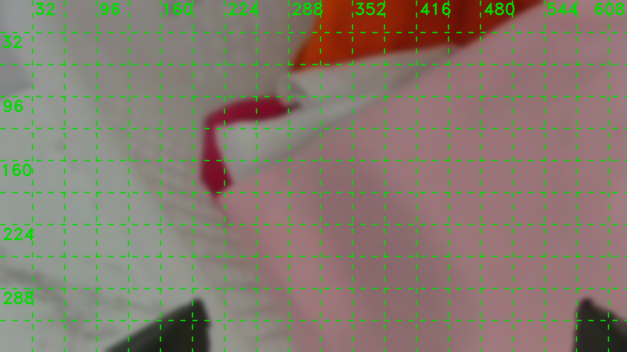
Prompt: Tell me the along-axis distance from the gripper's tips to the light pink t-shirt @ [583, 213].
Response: The axial distance from the jaws to the light pink t-shirt @ [583, 213] is 3.2 inches.

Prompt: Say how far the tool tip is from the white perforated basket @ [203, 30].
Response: Measured from the fingertips, the white perforated basket @ [203, 30] is 6.8 inches away.

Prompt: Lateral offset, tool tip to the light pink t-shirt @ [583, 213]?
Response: The left/right displacement of the light pink t-shirt @ [583, 213] relative to the tool tip is 2.9 inches to the right.

